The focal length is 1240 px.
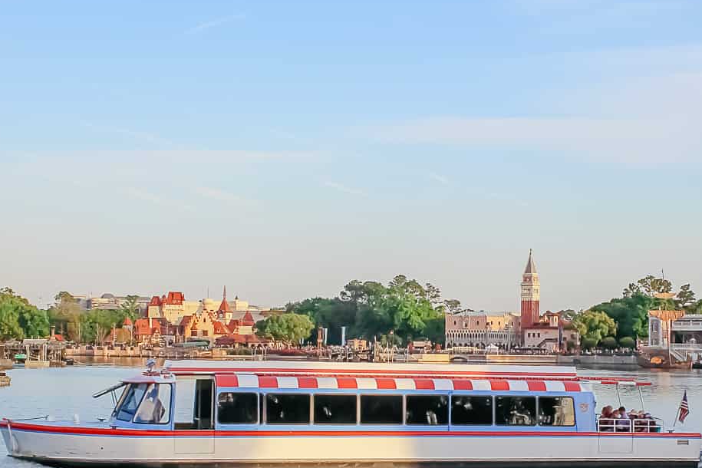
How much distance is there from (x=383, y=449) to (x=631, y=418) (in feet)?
29.6

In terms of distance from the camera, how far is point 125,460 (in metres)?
39.9

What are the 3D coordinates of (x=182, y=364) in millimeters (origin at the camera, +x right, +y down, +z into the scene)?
(-5527, 4321, 41490)

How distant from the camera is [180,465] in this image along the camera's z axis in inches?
1592

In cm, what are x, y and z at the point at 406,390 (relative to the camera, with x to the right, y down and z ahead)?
(187, 535, 4200)

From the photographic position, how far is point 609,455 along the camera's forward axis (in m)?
42.0

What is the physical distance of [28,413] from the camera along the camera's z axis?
8156 cm

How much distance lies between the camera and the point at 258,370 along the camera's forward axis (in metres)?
42.2

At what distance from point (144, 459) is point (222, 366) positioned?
4.19m

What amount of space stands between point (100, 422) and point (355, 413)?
27.7 ft

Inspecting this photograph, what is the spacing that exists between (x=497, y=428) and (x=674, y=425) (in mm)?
7466

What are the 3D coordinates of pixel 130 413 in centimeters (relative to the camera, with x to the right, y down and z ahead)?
(-722, 594, 4136)

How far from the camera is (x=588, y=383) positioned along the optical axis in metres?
43.8

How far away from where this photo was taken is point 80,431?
4001 centimetres

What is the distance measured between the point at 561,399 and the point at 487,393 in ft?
8.60

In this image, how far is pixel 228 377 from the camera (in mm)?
41034

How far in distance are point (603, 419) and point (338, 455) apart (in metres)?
9.49

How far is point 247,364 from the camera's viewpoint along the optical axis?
151ft
